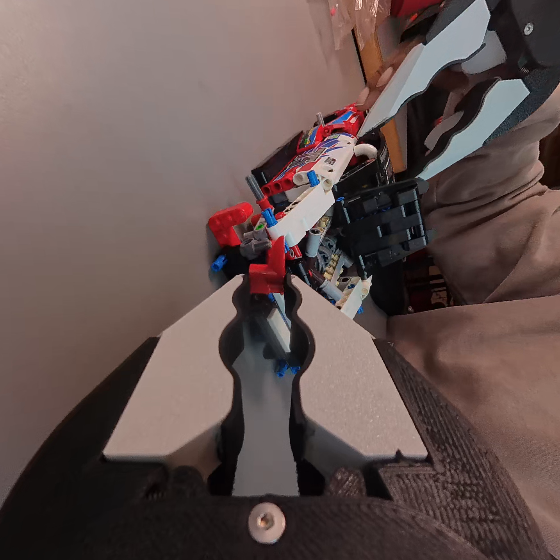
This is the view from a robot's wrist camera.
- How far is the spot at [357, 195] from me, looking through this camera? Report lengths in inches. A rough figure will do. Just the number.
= 8
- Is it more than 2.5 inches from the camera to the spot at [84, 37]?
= Yes.
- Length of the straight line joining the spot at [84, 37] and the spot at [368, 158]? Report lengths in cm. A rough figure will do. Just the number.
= 17
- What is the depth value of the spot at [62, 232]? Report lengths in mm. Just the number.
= 100
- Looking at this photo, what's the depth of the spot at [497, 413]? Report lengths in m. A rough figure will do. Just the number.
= 0.29
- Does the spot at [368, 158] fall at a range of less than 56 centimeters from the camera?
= Yes.
